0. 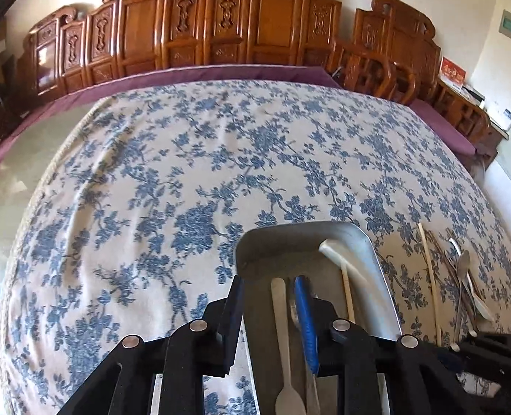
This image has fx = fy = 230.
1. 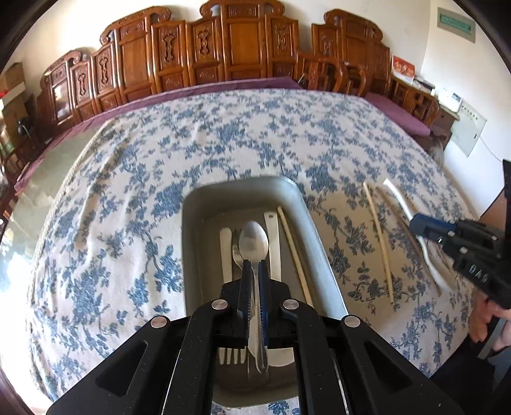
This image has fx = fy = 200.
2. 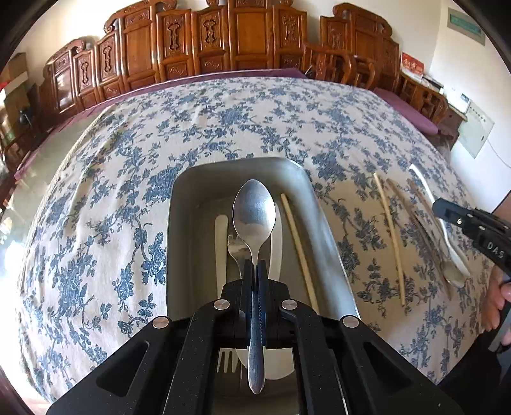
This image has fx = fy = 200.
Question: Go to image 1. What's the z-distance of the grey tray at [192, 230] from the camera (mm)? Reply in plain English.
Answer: 201 millimetres from the camera.

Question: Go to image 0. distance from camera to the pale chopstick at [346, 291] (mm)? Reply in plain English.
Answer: I'd estimate 203 millimetres.

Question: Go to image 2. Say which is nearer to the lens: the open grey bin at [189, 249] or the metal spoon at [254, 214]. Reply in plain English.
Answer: The metal spoon is nearer.

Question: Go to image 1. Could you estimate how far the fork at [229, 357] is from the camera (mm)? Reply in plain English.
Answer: 131 millimetres, roughly.

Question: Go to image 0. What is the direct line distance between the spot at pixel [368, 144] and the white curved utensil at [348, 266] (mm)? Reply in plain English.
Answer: About 287 millimetres, straight-line.

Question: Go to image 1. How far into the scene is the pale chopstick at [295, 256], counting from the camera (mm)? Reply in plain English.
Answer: Looks like 210 millimetres.

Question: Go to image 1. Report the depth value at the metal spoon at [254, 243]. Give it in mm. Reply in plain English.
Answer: It's about 188 millimetres away.

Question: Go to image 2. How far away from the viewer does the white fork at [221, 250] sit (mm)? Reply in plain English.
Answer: It's 178 millimetres away.

